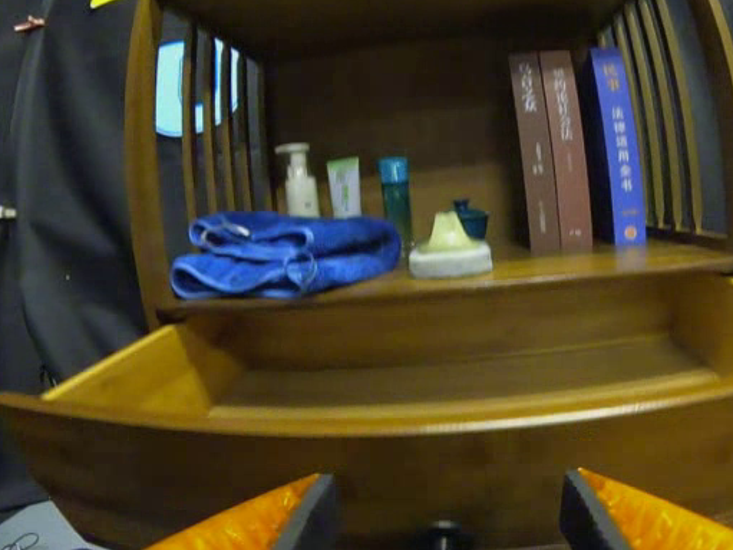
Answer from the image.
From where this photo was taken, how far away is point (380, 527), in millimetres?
~146 mm
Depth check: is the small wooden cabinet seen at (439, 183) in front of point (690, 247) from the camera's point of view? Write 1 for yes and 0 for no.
0
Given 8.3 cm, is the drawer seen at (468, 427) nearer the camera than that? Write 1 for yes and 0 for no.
0
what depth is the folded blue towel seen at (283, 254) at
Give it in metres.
~0.390 m
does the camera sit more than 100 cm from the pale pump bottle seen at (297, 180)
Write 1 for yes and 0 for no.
0
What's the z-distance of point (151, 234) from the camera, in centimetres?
~39.8 cm
